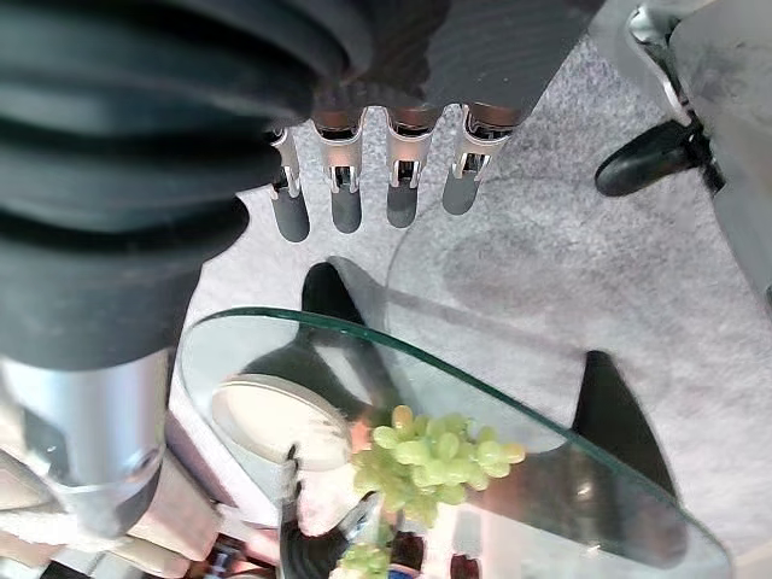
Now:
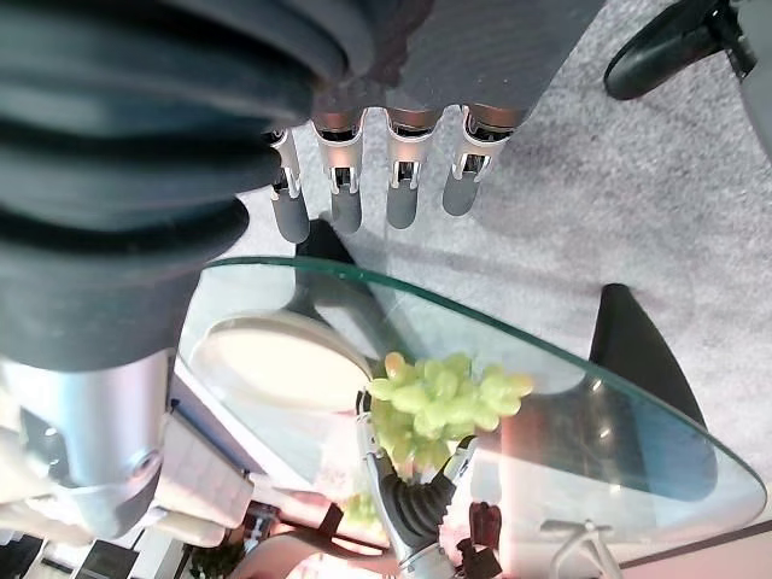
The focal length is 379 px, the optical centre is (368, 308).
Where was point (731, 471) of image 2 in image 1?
[700, 542]
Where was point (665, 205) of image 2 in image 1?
[644, 287]
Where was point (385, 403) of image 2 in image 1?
[385, 451]
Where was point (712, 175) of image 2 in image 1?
[687, 266]
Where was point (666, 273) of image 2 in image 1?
[645, 346]
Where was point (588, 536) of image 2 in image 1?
out of view
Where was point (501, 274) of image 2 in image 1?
[493, 332]
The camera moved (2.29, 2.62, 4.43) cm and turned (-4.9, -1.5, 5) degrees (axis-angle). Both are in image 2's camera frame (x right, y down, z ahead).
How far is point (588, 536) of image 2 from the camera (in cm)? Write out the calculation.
Same point in image 1: out of view, so can't triangulate
Depth by eye ~ 66.6 cm
